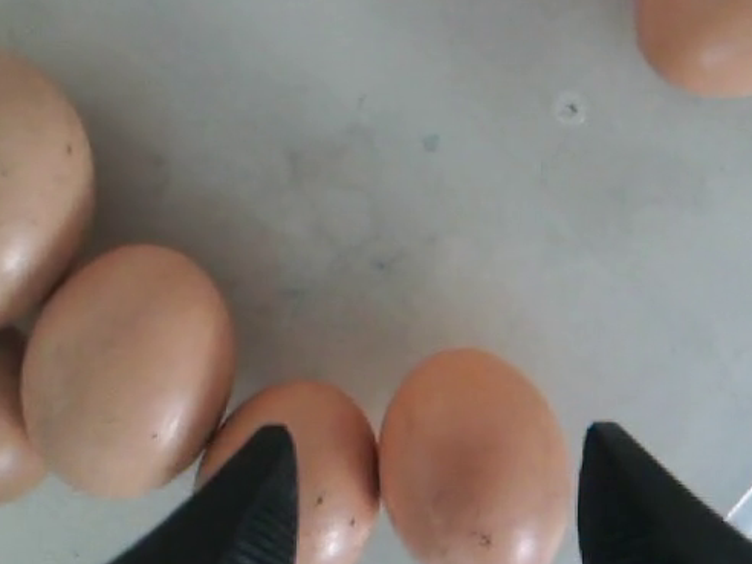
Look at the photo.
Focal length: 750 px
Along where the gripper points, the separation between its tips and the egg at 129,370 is 3 cm.
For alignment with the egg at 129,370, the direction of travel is left.
